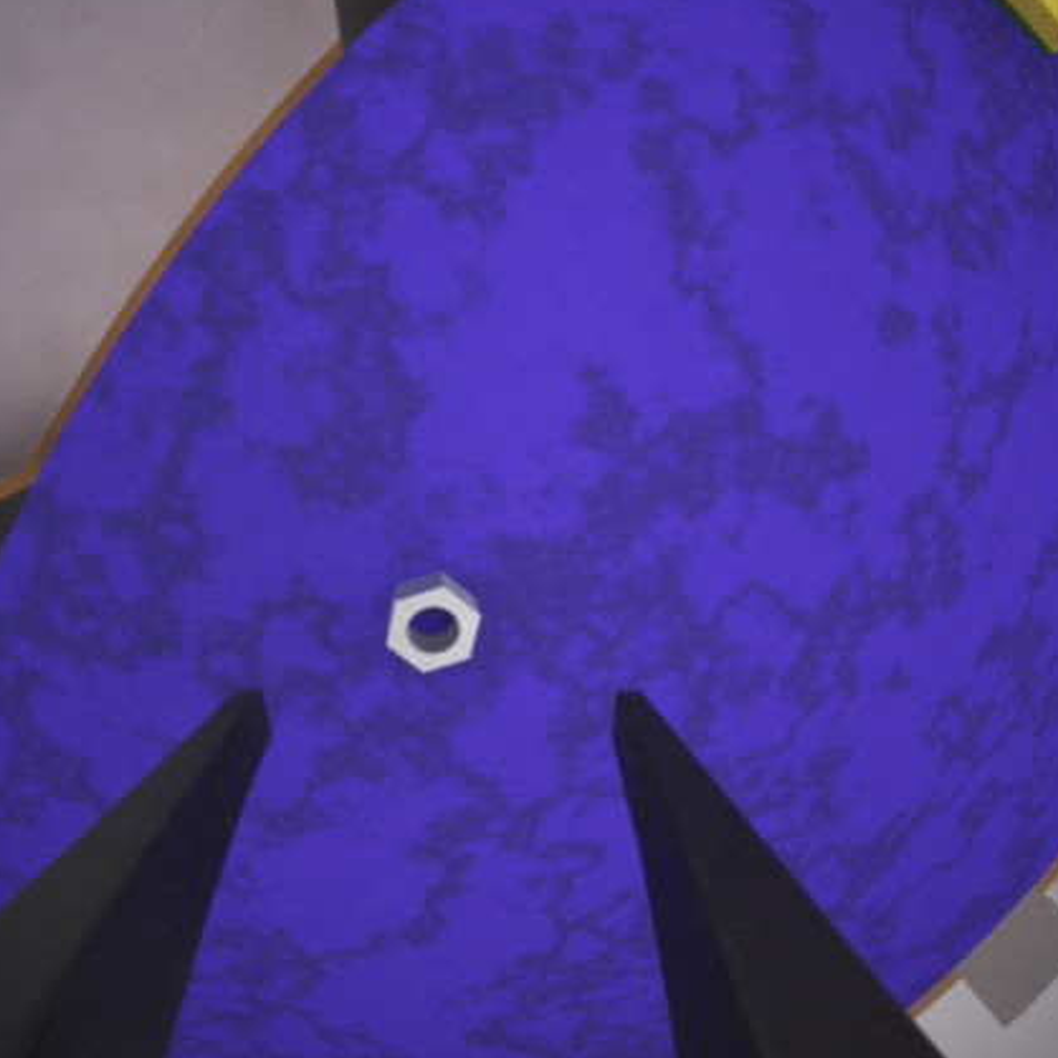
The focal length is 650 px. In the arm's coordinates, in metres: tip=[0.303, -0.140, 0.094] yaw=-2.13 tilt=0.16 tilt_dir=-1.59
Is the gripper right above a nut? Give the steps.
Nut: pixel (439, 641)
Going straight down, the gripper lands at: (417, 567)
Error right in the picture: about 0.005 m
Error up in the picture: about -0.024 m
Picture right, in the arm's axes = (cos(yaw), sin(yaw)) = (cos(-2.13), sin(-2.13)) = (-0.531, -0.848)
Picture up, in the arm's axes = (-sin(yaw), cos(yaw)) = (0.848, -0.531)
Move = error right * picture right + error up * picture up = 0.005 * (-0.531, -0.848) + (-0.024) * (0.848, -0.531) = (-0.023, 0.009) m
New position = tip + move = (0.303, -0.140) + (-0.023, 0.009) = (0.280, -0.131) m
Length of the move = sqrt((-0.023)^2 + 0.009^2) = 0.025 m
Lined up (within 0.02 m)? 0.025 >= 0.02, so no
